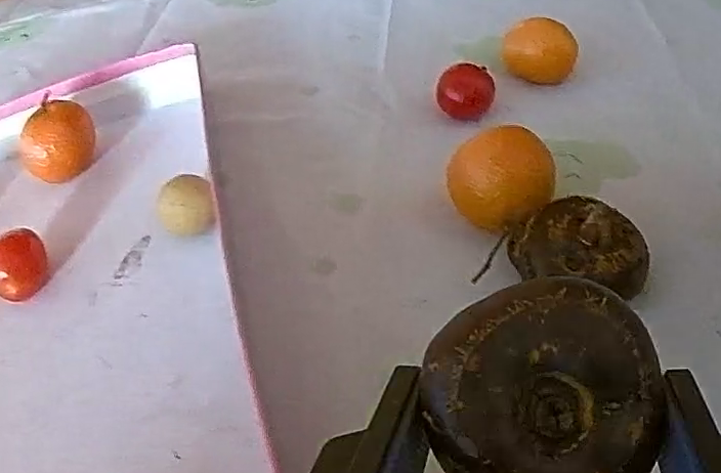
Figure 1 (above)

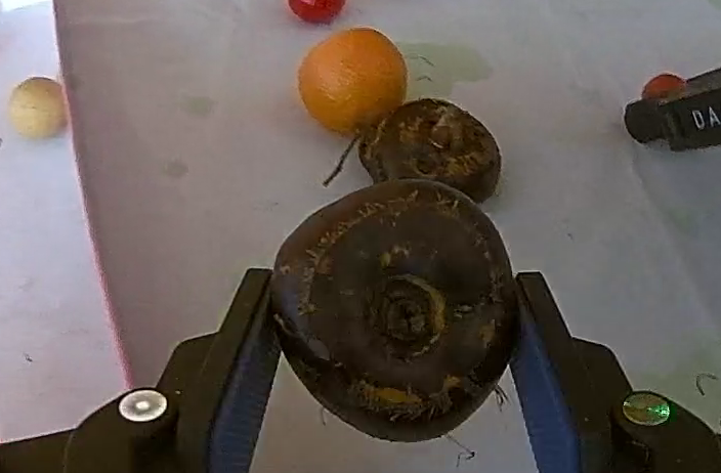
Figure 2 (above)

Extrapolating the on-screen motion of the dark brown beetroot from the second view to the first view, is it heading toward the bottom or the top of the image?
The bottom.
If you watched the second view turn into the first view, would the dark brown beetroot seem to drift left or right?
Right.
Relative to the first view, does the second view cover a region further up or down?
Down.
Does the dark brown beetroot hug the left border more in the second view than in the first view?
Yes.
